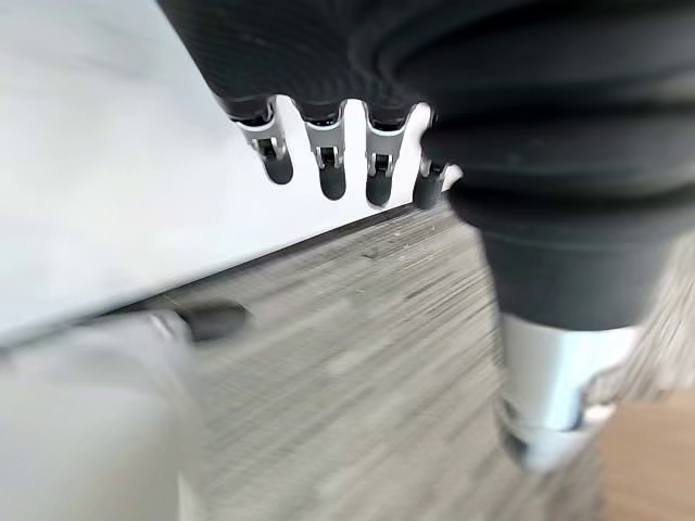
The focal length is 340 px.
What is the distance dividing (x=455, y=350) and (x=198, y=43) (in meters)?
0.841

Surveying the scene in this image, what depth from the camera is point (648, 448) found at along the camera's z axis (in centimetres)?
93.6

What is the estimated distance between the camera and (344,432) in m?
0.643

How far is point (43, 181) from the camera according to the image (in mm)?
221

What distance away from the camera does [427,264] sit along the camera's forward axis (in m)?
0.811

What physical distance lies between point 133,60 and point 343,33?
0.704 feet

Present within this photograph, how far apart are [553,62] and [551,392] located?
6.6cm

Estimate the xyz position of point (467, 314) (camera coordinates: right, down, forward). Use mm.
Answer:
(288, 89, 871)

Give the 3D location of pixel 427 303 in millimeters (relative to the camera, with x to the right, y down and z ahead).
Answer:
(169, 55, 794)

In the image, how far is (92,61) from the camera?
0.191 m

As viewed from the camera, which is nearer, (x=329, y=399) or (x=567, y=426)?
(x=567, y=426)

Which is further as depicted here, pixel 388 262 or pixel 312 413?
pixel 388 262

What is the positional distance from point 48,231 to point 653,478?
1.380 meters

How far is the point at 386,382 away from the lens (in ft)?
2.314

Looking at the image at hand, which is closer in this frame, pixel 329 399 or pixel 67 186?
pixel 67 186

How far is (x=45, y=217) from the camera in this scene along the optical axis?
0.235 metres

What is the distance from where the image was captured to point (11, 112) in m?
0.189

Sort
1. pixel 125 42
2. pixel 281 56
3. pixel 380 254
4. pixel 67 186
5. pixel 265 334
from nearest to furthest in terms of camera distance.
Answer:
pixel 281 56
pixel 125 42
pixel 67 186
pixel 265 334
pixel 380 254

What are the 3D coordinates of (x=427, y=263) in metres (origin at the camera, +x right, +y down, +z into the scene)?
(0.173, -0.039, 0.811)

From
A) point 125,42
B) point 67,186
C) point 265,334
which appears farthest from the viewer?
point 265,334

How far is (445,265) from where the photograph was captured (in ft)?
2.784

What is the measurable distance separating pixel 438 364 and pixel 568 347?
76.1 centimetres

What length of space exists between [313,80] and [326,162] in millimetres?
86
